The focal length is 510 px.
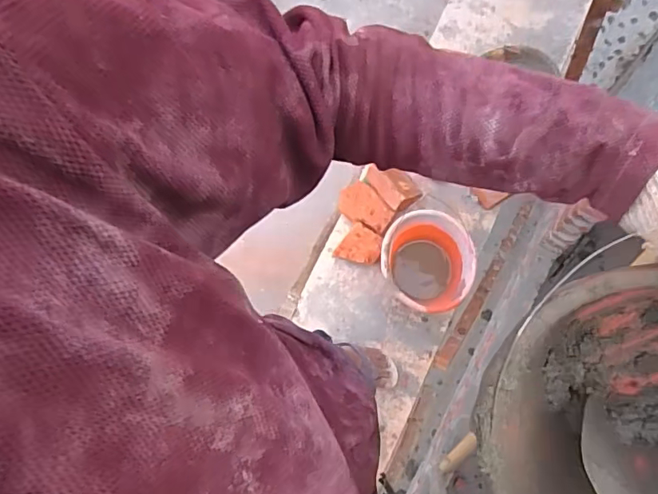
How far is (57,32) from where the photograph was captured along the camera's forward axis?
0.190 m

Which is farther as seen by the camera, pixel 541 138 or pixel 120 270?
pixel 541 138

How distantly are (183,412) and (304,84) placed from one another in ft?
0.637

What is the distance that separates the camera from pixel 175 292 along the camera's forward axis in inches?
8.27

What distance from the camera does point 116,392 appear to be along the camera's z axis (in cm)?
17.5

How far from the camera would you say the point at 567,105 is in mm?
286

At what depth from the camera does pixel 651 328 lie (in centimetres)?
43.5

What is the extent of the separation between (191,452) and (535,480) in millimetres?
2385

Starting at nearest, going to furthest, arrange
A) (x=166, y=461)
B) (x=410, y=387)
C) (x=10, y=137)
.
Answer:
(x=10, y=137)
(x=166, y=461)
(x=410, y=387)

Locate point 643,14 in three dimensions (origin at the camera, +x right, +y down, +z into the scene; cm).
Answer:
(130.1, -94.3, 208.5)

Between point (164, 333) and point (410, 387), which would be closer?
point (164, 333)

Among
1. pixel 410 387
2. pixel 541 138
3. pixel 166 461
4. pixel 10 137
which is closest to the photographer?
pixel 10 137

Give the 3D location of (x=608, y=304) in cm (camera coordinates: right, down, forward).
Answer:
(25.9, 5.4, 44.7)

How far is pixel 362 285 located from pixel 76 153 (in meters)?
1.228

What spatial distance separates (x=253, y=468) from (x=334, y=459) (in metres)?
0.068

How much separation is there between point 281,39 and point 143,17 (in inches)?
3.52

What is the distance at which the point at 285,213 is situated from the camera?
2.751 meters

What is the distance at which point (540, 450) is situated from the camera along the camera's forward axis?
2.177 m

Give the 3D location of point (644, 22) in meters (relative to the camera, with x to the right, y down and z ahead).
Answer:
(1.324, -0.924, 2.114)

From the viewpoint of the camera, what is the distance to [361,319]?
1.368 m

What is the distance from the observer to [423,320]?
1358mm

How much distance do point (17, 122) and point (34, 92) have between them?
0.013 metres

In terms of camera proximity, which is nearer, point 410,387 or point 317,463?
point 317,463
